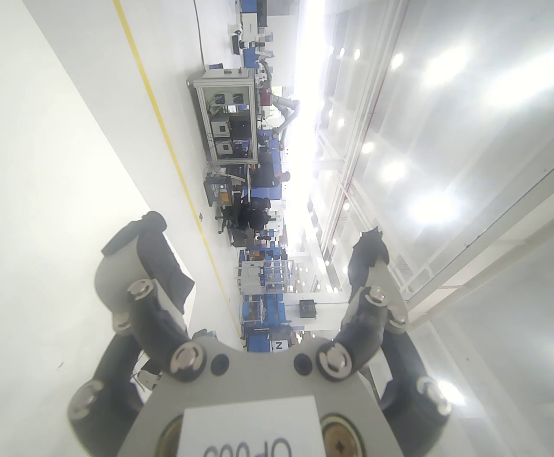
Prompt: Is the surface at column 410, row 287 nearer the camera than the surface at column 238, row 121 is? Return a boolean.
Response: false

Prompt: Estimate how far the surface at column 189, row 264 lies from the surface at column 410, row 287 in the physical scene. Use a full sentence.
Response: The actual distance between the surface at column 410, row 287 and the surface at column 189, row 264 is close to 528 cm.

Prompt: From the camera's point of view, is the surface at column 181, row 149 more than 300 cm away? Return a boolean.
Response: false

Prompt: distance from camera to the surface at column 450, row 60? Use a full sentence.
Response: By my estimate, the surface at column 450, row 60 is 307 cm from the camera.

